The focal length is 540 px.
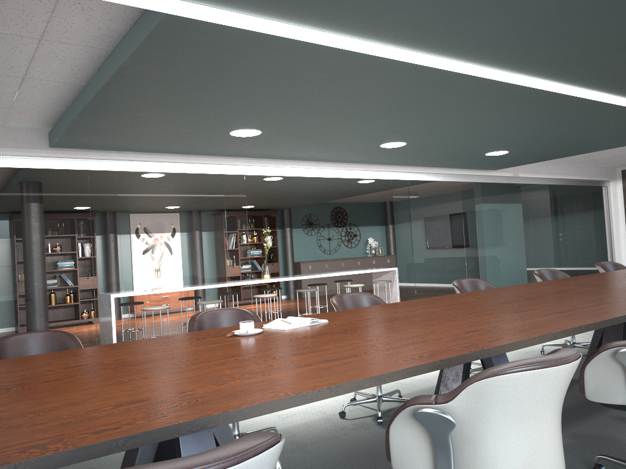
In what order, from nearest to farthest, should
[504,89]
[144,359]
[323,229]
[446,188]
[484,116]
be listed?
1. [144,359]
2. [504,89]
3. [484,116]
4. [446,188]
5. [323,229]

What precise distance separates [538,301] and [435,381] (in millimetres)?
1410

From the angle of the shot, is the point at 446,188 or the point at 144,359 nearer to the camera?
the point at 144,359

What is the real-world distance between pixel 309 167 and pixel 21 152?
2767 millimetres

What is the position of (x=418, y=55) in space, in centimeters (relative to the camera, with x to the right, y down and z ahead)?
(53, -90, 273)

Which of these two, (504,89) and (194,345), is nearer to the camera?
(194,345)

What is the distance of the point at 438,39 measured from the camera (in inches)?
101

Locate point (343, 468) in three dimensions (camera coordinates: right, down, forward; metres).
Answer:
(0.15, 1.14, 2.64)

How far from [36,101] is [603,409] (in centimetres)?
414

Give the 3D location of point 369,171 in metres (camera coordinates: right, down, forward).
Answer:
(0.67, -0.75, 6.44)

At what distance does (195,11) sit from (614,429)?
296cm

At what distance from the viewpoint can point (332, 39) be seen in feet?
8.04

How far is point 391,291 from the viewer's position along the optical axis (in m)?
9.02

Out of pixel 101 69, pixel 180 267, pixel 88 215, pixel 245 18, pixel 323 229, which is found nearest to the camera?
pixel 245 18

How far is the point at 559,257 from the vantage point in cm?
863

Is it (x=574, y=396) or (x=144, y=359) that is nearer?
(x=144, y=359)

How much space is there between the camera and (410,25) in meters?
2.39

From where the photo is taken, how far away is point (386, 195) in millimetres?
12379

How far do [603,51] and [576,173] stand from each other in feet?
21.7

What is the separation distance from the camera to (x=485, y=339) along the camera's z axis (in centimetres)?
197

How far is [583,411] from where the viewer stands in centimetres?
327

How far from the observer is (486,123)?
177 inches

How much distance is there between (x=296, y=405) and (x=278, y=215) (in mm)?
11238
